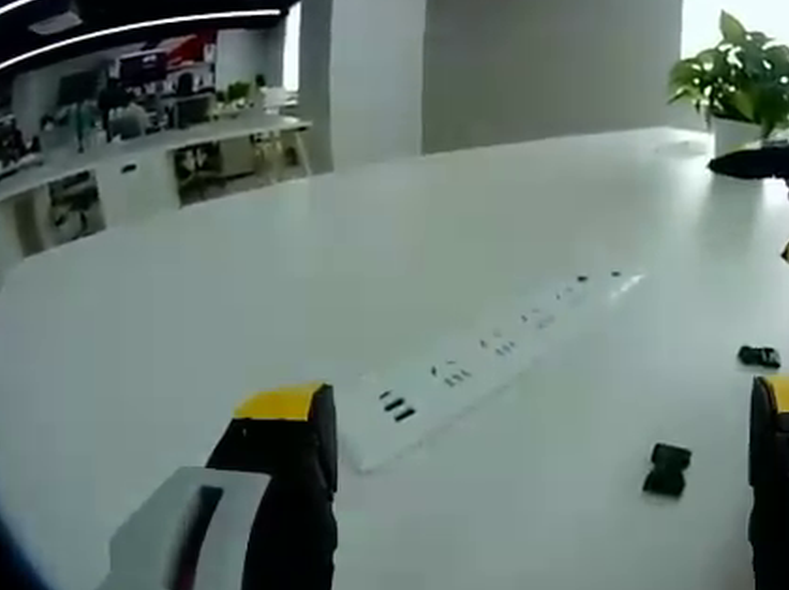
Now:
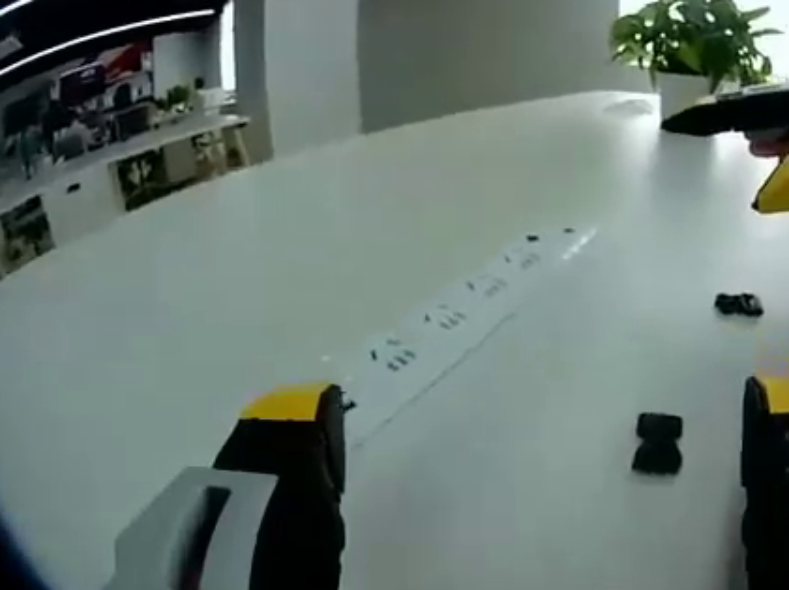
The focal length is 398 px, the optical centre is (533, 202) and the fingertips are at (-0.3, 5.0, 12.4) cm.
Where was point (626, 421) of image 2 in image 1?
[641, 451]
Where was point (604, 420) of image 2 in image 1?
[619, 449]
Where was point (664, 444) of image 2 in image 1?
[672, 472]
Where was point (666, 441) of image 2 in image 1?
[674, 469]
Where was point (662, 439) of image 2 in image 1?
[671, 467]
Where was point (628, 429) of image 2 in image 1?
[642, 457]
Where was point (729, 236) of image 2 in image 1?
[769, 289]
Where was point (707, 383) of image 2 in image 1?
[717, 421]
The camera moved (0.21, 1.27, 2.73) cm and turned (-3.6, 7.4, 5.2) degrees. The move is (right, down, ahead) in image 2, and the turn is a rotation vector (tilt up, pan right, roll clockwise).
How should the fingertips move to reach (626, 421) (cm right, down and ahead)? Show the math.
Match in image 1: (641, 451)
Lens distortion: too large to triangulate
Estimated depth ~ 15.1 cm
Right of the camera ~ 4.1 cm
Down from the camera ~ 9.5 cm
Offset = (right, down, depth) - fingertips = (4.1, 9.5, 15.1) - (-0.3, 5.0, 12.4) = (4.4, 4.5, 2.7) cm
Between the fingers? no
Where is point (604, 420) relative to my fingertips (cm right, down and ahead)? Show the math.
Match in image 1: (619, 449)
Lens distortion: too large to triangulate
Estimated depth ~ 15.3 cm
Right of the camera ~ 3.1 cm
Down from the camera ~ 9.5 cm
Offset = (right, down, depth) - fingertips = (3.1, 9.5, 15.3) - (-0.3, 5.0, 12.4) = (3.4, 4.5, 2.9) cm
Between the fingers? no
